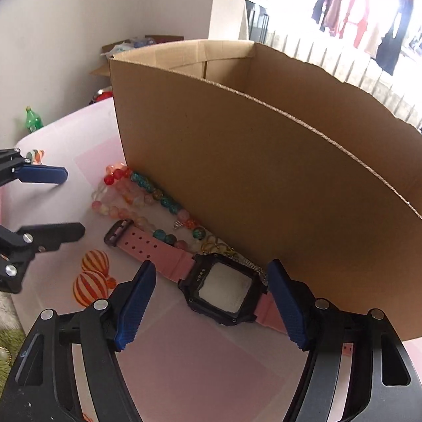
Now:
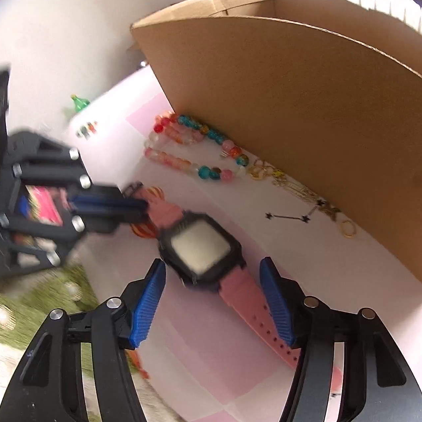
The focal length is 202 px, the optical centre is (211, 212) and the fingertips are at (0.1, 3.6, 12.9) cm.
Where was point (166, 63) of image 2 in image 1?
[133, 108]
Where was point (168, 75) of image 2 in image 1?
[131, 122]
